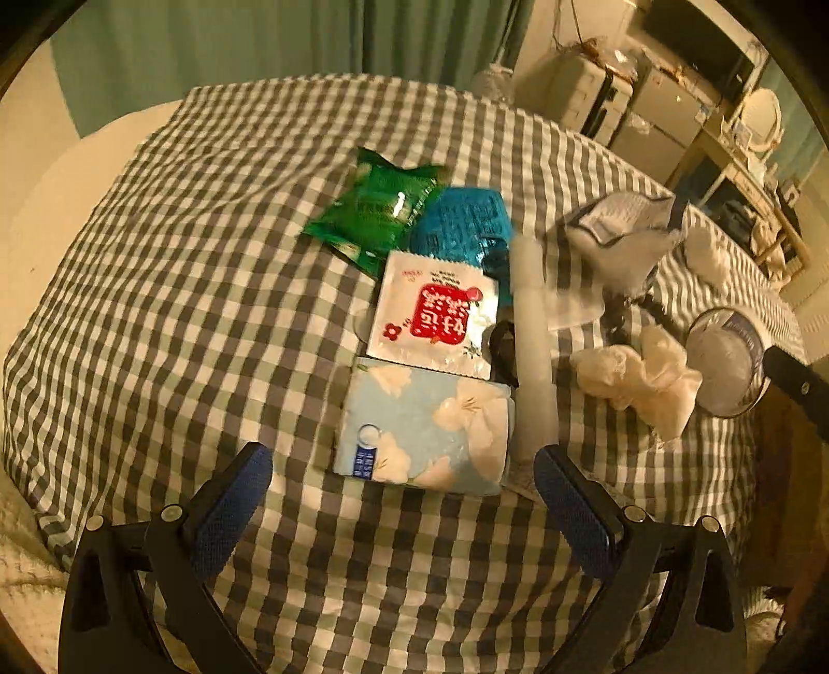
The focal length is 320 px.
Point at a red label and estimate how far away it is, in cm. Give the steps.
Position in the image: (441, 307)
Endpoints: (414, 309), (467, 319)
Size in the image = √((467 − 414)² + (319 − 309)²) = 54 px
True size ≈ 2.7 cm
Distance = focal length × true size ÷ size in the image = 320 × 2.7 ÷ 54 = 16.0 cm
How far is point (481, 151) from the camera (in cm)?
22.0
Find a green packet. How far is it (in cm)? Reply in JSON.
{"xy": [369, 221], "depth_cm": 17.5}
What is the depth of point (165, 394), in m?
0.137
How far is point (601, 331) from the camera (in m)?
0.172
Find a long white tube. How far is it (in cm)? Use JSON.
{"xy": [537, 415], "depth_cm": 14.1}
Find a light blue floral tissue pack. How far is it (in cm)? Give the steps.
Position in the image: (415, 426)
Endpoints: (414, 486), (436, 371)
Size in the image = √((436 − 414)² + (486 − 371)²) = 117 px
True size ≈ 5.3 cm
Distance = focal length × true size ÷ size in the image = 320 × 5.3 ÷ 117 = 14.5 cm
